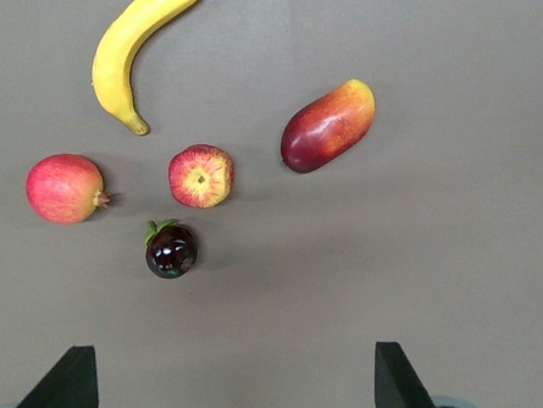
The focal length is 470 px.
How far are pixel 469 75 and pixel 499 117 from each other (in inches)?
2.48

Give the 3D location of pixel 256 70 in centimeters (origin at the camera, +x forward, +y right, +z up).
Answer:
(52.6, -1.7, 15.1)

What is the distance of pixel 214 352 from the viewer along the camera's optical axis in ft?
2.013

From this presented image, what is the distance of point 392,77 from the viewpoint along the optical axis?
0.531 meters

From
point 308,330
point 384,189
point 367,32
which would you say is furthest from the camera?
point 308,330

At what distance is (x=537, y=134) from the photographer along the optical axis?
0.551 metres

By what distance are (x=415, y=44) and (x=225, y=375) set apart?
18.43 inches

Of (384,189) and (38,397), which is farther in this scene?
(384,189)

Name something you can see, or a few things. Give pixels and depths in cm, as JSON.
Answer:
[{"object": "apple", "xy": [199, 177], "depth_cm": 49.3}, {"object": "banana", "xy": [131, 44], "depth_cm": 48.2}]

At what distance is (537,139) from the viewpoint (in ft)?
1.812

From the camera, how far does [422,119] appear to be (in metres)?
0.544

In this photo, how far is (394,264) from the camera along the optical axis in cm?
58.8

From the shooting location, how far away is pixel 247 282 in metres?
0.590

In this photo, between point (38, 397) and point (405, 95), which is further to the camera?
point (405, 95)

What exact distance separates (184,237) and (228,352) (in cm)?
17.6

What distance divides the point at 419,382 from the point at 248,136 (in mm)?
442

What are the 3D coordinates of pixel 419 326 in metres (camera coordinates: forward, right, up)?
(0.610, 0.187, -0.155)

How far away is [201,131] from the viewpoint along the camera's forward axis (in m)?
0.542
